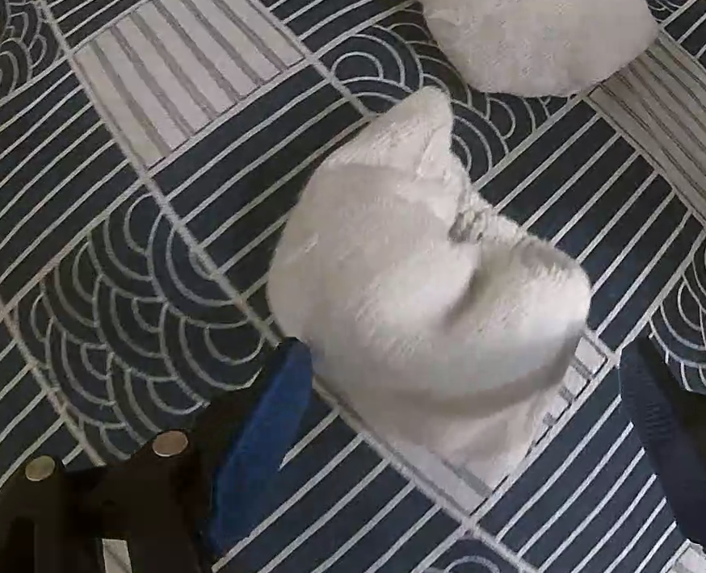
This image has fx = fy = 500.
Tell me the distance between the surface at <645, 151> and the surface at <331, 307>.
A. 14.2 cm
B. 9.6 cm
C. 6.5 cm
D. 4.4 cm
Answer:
A
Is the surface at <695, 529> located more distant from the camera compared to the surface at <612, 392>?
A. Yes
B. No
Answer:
B
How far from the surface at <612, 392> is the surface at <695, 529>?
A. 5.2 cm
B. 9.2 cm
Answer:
B
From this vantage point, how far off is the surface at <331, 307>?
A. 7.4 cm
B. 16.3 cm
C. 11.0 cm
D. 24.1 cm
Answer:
C
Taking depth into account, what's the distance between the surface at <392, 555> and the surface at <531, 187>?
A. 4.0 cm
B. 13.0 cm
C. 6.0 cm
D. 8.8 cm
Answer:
B
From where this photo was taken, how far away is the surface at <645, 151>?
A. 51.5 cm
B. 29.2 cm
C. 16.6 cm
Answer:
C
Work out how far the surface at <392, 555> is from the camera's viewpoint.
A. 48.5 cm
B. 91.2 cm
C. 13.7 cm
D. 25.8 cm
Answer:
C
